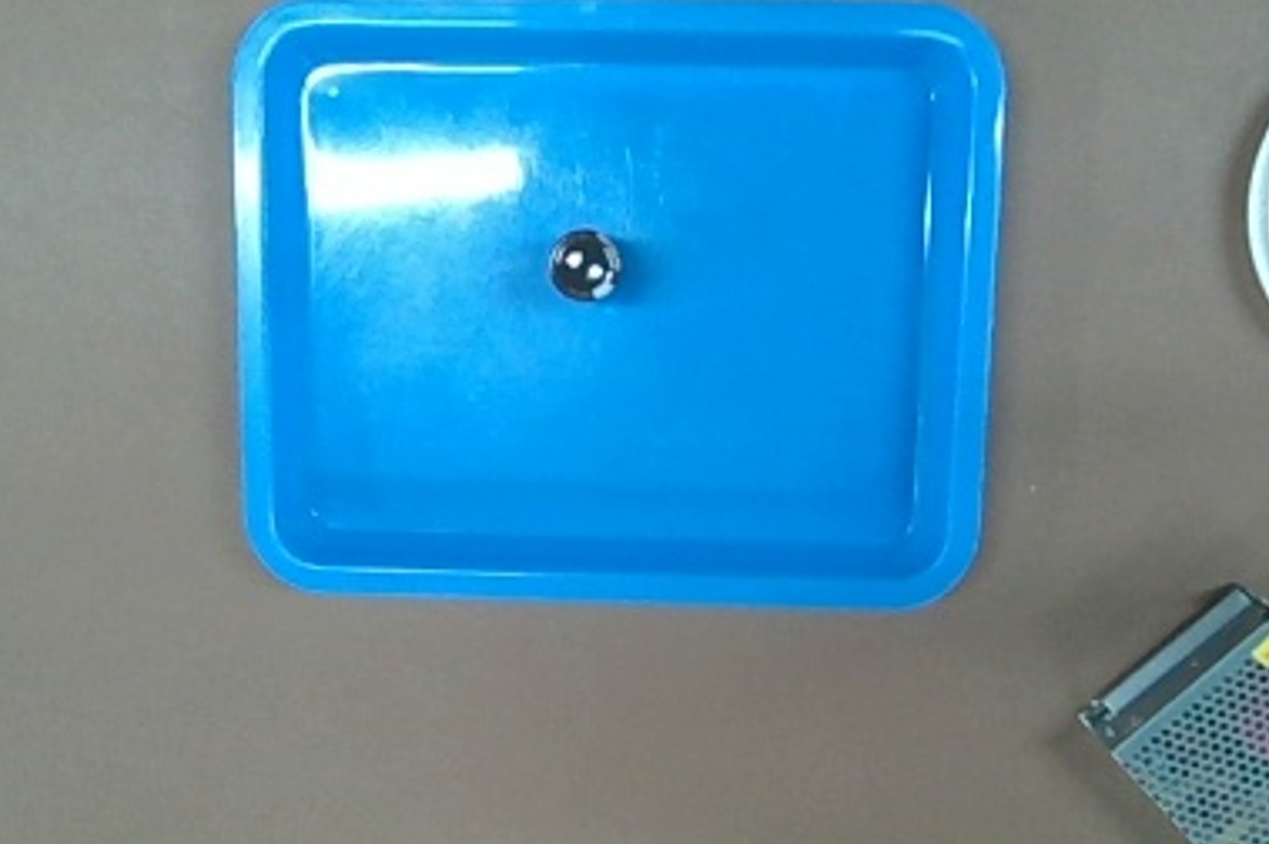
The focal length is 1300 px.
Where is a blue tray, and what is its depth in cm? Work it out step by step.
Position in the image: (279, 329)
Edge pixels: (239, 298), (993, 307)
Size in the image = √((993 − 239)² + (307 − 298)²) = 754 px
Real size ≈ 33.2 cm
Distance = focal length × real size ÷ size in the image = 1300 × 33.2 ÷ 754 = 57.2 cm
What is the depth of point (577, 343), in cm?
60.1
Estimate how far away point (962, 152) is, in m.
0.564
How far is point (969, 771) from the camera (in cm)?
62.9
